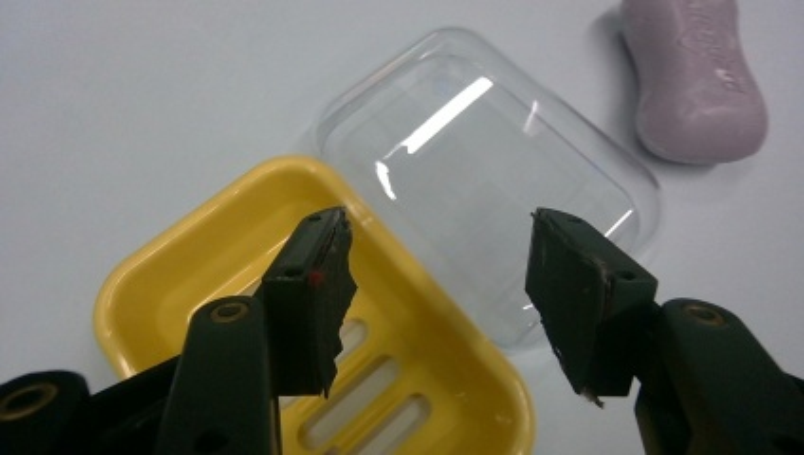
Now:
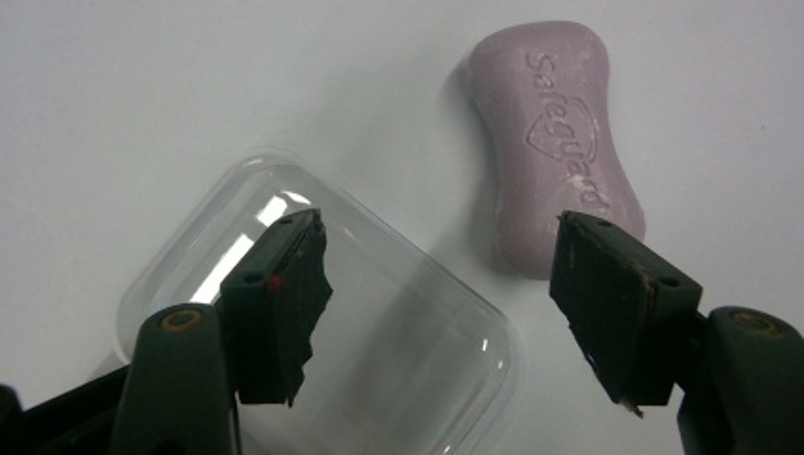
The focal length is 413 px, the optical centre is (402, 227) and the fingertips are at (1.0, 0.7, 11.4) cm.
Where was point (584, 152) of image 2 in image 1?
[726, 55]
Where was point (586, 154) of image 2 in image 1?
[727, 57]
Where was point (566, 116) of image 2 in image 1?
[710, 30]
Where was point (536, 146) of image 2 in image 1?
[686, 47]
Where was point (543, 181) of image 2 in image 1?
[692, 69]
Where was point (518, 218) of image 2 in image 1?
[668, 96]
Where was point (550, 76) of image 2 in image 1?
[699, 3]
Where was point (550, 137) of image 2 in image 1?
[698, 42]
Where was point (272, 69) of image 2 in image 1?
out of view
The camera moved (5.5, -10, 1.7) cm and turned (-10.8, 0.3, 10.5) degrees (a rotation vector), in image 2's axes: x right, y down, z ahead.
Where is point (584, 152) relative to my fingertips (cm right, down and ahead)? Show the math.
Same point in image 1: (726, 55)
Lens distortion: small
Without the rotation = (726, 55) rotated by (10.8, -0.3, -10.5) degrees = (713, -110)
Parallax in y = -110 - 152 = -262 px
Pixels from centre = -110 - 227 = -337 px
Depth = (focal length * move down - pixels from centre * move ahead) / parallax = (413 * (-10) - (-337) * 1.7) / (-262) = (-4130 - (-572.9)) / (-262) = -3557.1 / (-262) = 13.6 cm
Right of the camera = (x - centre x) * depth / focal length = (584 - 402) * 13.6 / 413 = 6.0 cm
Down from the camera = (y - centre y) * depth / focal length = (152 - 227) * 13.6 / 413 = -2.5 cm
From the fingertips = (right, down, depth) - fingertips = (6.0, -2.5, 13.6) - (1.0, 0.7, 11.4) = (5.0, -3.2, 2.2) cm
Between the fingers? no
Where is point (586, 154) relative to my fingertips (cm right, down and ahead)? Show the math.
Same point in image 1: (727, 57)
Lens distortion: small
Without the rotation = (727, 57) rotated by (10.8, -0.3, -10.5) degrees = (714, -108)
Parallax in y = -108 - 154 = -262 px
Pixels from centre = -108 - 227 = -335 px
Depth = (focal length * move down - pixels from centre * move ahead) / parallax = (413 * (-10) - (-335) * 1.7) / (-262) = (-4130 - (-569.5)) / (-262) = -3560.5 / (-262) = 13.6 cm
Right of the camera = (x - centre x) * depth / focal length = (586 - 402) * 13.6 / 413 = 6.1 cm
Down from the camera = (y - centre y) * depth / focal length = (154 - 227) * 13.6 / 413 = -2.4 cm
From the fingertips = (right, down, depth) - fingertips = (6.1, -2.4, 13.6) - (1.0, 0.7, 11.4) = (5.1, -3.1, 2.2) cm
Between the fingers? no
